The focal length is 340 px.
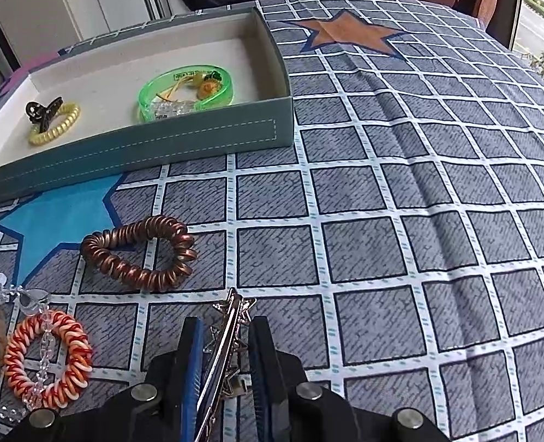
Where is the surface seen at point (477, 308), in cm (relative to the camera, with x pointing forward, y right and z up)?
(13.6, 10.0, -3.9)

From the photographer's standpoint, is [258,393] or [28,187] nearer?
[258,393]

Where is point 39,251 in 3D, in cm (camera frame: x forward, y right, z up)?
(17.4, -14.6, -1.8)

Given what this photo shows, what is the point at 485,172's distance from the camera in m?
0.19

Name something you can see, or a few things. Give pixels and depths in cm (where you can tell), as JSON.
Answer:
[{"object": "silver hair clip", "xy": [221, 356], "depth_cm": 12.3}, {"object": "copper coil tie", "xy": [138, 253]}]

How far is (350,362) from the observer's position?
12.8 cm

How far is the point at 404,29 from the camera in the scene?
35.0cm

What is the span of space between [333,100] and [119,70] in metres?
0.24

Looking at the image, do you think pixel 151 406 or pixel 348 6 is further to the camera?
pixel 348 6

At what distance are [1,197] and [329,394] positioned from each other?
10.55 inches

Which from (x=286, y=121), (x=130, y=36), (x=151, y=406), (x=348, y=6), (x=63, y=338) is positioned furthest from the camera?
(x=348, y=6)

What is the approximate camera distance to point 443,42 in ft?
1.07

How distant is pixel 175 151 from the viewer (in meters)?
0.20

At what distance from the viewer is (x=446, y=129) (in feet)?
0.71

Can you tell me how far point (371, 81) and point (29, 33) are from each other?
3.680 feet

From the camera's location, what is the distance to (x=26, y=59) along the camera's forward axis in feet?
2.73

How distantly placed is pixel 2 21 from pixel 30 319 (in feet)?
3.84

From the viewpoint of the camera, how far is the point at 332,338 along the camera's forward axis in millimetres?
135
